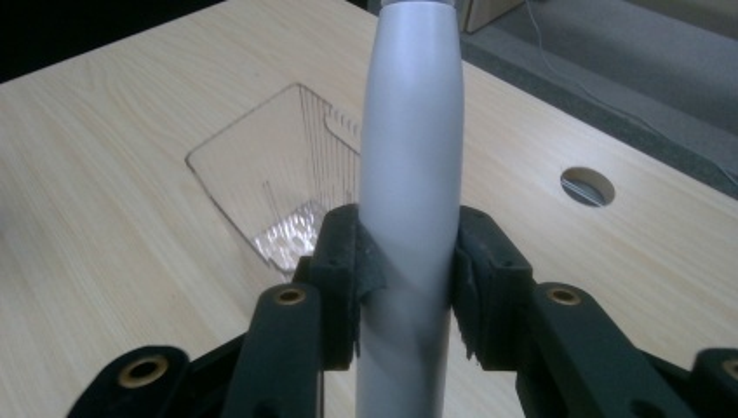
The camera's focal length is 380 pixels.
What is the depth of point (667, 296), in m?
0.295
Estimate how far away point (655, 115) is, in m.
1.462
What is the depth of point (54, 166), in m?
0.361
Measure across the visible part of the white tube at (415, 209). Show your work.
True size ≈ 2.3 cm
Endpoints: (361, 208), (458, 211)
Apparent size = √((458 − 361)² + (211 − 208)²) = 97 px
